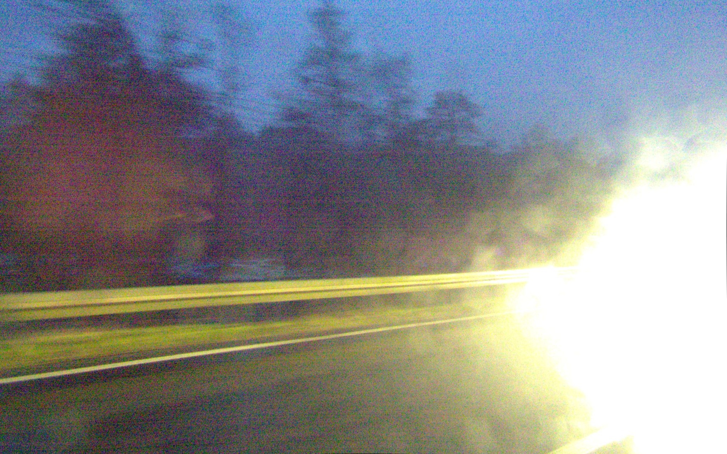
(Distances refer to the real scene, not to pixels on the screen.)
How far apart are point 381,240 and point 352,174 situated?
8.64 m

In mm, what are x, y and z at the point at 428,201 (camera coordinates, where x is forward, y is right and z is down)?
(42701, 7057, -3092)

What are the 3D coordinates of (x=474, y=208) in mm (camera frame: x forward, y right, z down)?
(41995, 12225, -2270)

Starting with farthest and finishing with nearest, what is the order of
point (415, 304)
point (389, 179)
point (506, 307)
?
point (415, 304) > point (389, 179) > point (506, 307)

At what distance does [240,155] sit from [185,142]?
20.8ft

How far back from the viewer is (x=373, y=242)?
30194 mm

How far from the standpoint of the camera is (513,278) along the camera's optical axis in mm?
8625

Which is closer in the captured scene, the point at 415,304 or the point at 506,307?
the point at 506,307

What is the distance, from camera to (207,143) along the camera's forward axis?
1103 inches

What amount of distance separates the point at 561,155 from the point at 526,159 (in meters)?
4.51

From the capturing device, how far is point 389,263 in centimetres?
2843

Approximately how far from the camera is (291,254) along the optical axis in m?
33.5

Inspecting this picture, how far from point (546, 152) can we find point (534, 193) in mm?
5098

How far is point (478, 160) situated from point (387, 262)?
1760cm

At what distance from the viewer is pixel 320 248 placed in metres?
33.1

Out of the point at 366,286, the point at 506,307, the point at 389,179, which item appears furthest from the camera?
the point at 389,179

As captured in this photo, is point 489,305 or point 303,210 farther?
point 303,210

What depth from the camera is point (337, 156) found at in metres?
27.4

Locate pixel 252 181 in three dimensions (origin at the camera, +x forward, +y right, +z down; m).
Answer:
(6.00, -1.83, -0.75)

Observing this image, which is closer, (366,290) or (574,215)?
(366,290)

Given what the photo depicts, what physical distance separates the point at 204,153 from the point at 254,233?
24.3 metres

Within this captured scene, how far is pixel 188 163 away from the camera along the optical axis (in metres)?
25.2

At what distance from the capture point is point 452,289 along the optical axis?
25.3 ft
